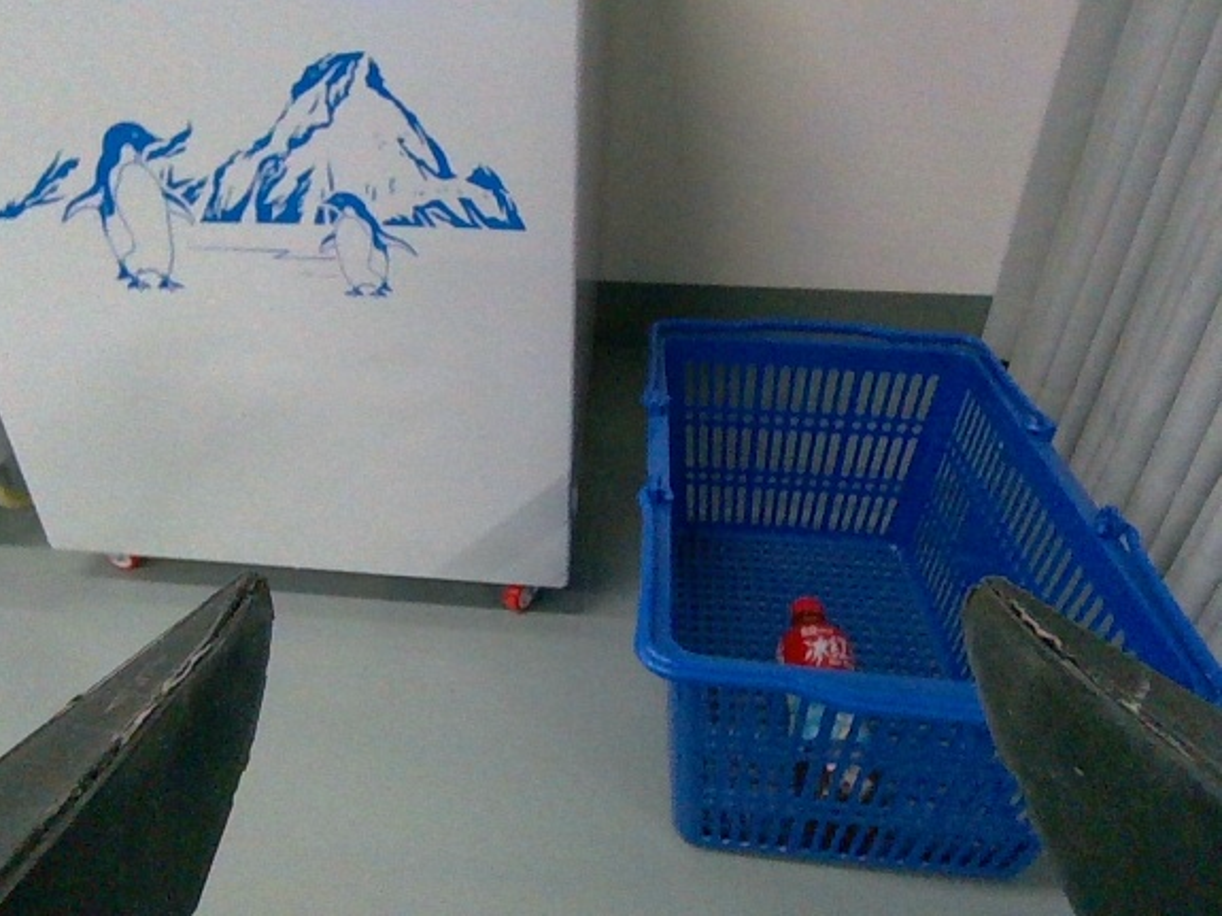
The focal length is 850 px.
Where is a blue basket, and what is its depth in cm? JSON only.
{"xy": [653, 513], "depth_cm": 64.8}
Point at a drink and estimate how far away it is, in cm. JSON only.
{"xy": [817, 645], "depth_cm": 73.3}
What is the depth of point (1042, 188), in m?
0.965
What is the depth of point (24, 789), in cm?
6.7
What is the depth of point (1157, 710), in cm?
7.6
